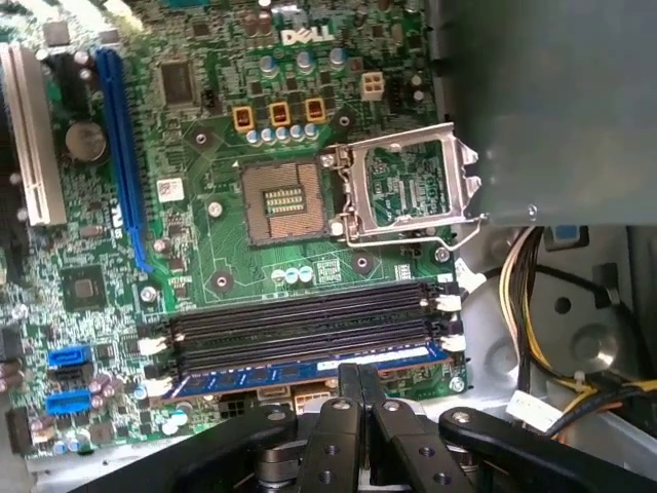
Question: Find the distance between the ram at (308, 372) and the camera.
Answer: ~19 centimetres

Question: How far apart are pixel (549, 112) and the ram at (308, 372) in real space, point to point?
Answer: ~15 centimetres

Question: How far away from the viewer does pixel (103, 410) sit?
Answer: ~21 centimetres

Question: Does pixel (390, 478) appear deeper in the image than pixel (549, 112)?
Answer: Nope

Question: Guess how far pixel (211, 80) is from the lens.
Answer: ~21 centimetres

